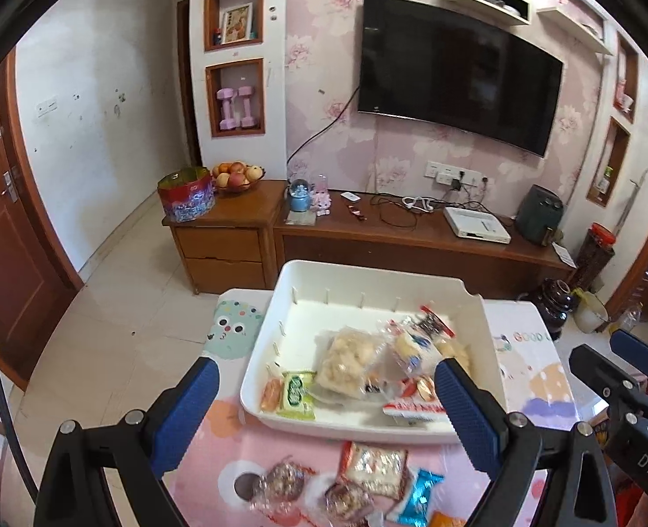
The 3D distance between pixel (187, 229) and pixel (186, 88) comes to 2.14 m.
Pixel (357, 227) is at a depth of 1.20 m.
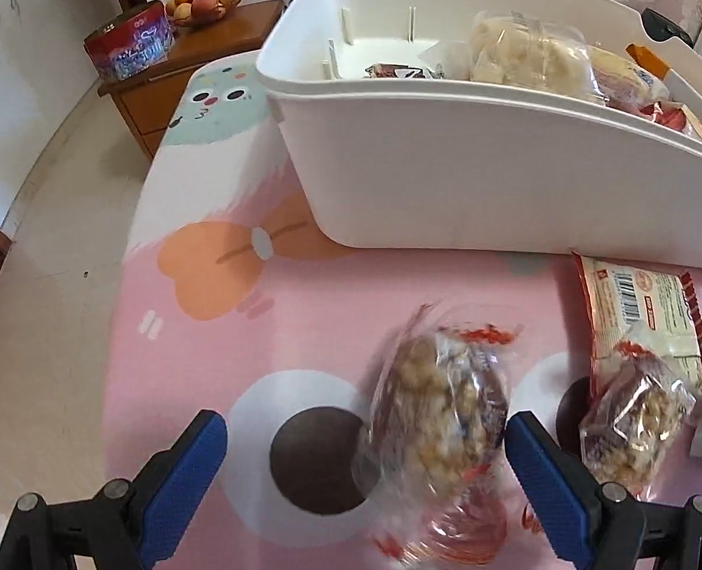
The 3D distance between pixel (590, 144) and pixel (468, 154) comes to 0.04 m.
Pixel (326, 381) is at a depth of 0.13 m.
